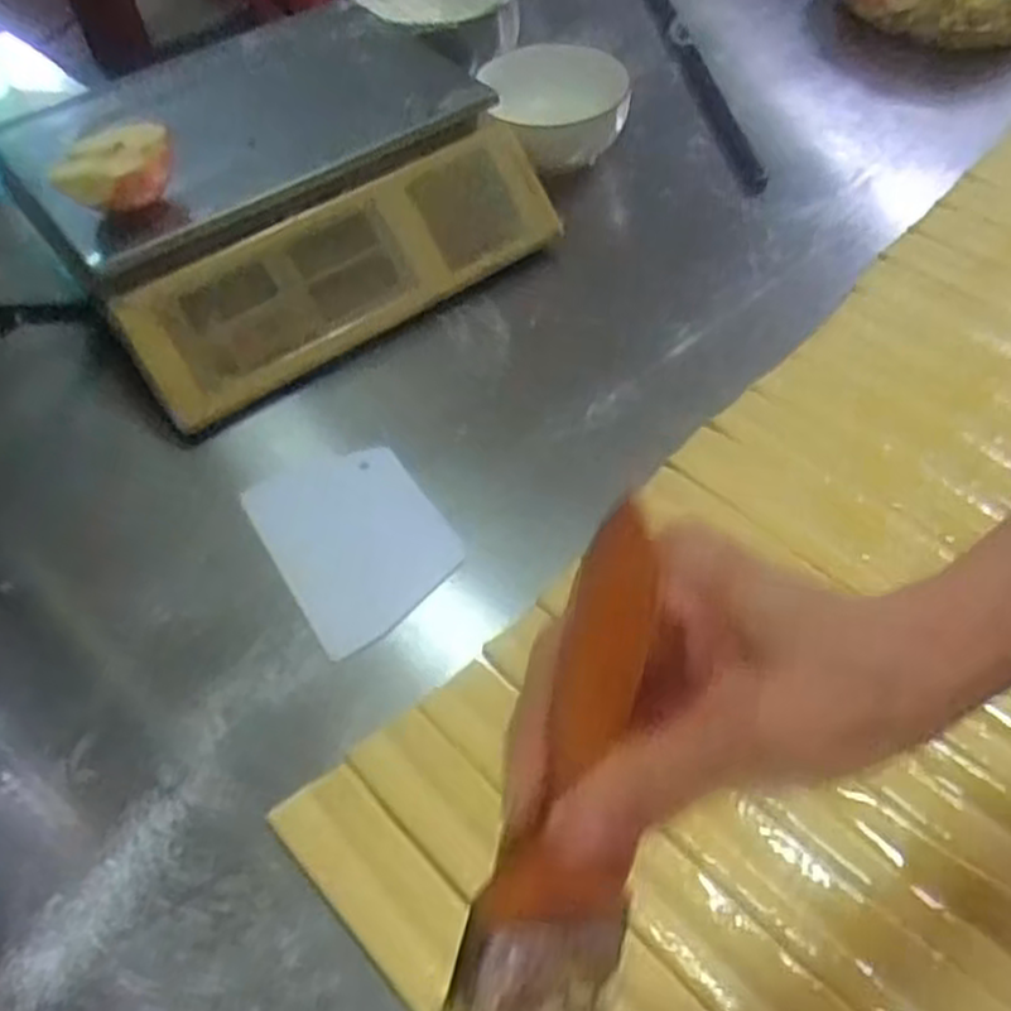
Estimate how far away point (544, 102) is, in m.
0.81
